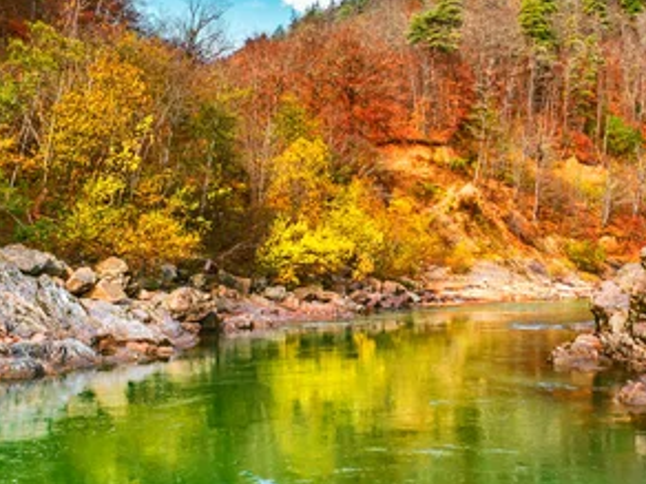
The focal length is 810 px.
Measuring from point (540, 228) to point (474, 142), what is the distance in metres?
11.2

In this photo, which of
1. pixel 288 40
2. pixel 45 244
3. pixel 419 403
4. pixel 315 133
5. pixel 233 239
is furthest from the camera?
pixel 288 40

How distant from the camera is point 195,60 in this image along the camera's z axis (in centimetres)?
4656

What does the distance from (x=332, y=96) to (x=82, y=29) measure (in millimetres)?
30147

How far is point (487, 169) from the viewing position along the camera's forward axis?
72989 mm

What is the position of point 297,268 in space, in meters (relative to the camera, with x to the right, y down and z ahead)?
(-1.47, 1.55, 46.87)

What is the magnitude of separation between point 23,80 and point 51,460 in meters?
21.7

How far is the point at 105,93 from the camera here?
34.7 metres

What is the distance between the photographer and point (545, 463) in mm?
13470

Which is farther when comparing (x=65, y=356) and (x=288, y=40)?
(x=288, y=40)

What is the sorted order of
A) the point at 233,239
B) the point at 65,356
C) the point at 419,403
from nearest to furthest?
1. the point at 419,403
2. the point at 65,356
3. the point at 233,239

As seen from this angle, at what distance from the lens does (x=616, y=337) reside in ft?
76.4

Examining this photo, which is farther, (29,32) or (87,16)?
(87,16)

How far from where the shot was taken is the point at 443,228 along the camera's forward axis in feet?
204

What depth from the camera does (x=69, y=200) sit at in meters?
34.3

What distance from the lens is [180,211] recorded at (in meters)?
40.7

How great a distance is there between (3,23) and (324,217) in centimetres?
2049

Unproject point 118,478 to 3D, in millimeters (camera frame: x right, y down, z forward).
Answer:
(-3330, 3857, 13086)

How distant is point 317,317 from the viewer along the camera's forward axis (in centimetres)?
4109

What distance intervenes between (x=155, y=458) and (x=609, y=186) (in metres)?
63.8

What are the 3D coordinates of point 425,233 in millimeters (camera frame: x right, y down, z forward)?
(7699, -654, 60131)

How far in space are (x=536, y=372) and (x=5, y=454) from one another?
14633mm

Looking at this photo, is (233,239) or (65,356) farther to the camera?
(233,239)
